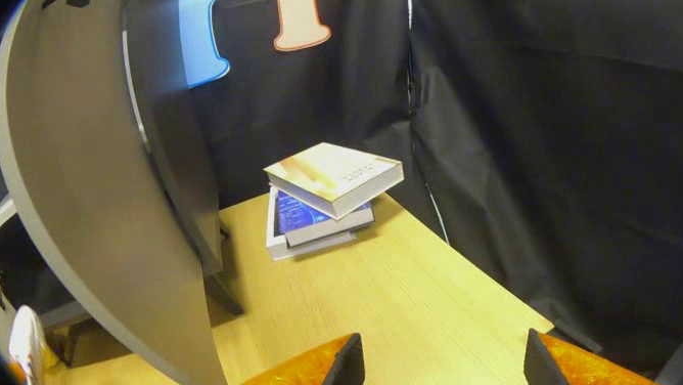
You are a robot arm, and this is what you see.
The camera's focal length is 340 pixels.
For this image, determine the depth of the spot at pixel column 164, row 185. 0.330 m
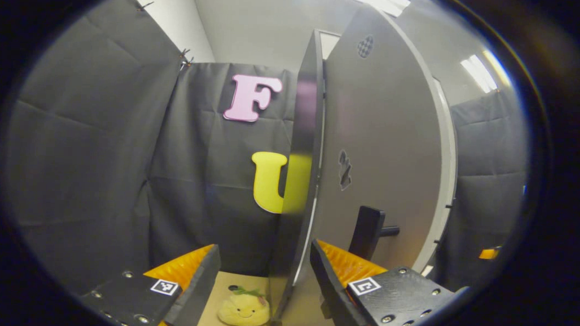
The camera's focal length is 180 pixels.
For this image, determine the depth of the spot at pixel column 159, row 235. 0.639 m
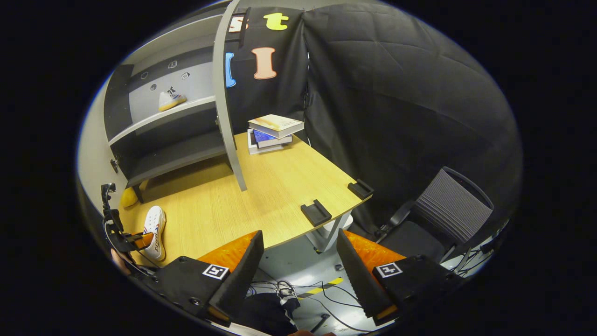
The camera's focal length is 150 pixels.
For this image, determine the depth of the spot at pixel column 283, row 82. 0.852 m
